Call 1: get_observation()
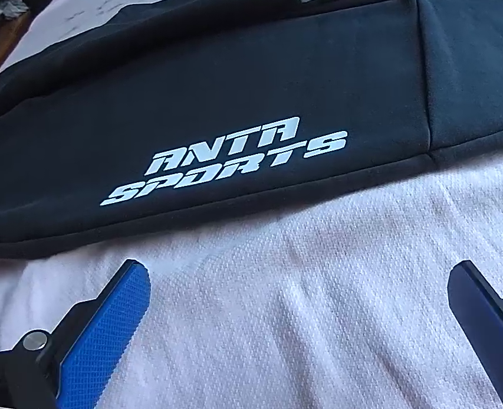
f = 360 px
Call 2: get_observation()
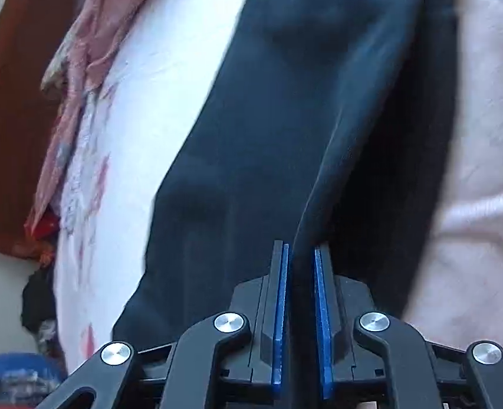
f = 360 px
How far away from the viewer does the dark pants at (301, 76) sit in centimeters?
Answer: 16.5 centimeters
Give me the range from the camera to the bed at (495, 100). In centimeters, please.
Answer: 9.8 centimeters
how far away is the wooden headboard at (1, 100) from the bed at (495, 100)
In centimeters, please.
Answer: 213.1 centimeters
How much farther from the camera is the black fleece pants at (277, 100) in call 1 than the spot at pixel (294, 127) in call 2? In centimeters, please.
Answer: 6.2 centimeters
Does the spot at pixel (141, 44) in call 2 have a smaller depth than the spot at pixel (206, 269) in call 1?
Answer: No
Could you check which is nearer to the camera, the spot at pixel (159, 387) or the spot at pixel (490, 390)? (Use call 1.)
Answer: The spot at pixel (490, 390)
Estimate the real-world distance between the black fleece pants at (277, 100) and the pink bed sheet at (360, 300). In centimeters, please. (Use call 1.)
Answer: 14.0 centimeters
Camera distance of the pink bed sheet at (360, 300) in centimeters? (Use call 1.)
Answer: 14.1 centimeters
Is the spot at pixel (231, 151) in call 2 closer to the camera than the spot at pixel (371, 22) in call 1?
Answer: Yes
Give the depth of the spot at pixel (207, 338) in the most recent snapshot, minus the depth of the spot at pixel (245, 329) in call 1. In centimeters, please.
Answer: -7.3 centimeters
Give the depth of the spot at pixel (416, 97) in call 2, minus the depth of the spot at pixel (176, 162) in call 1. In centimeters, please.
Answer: -9.8 centimeters
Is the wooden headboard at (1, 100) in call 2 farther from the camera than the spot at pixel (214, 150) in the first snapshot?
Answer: Yes
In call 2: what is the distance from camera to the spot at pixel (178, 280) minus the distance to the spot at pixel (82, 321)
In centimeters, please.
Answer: -42.9 centimeters
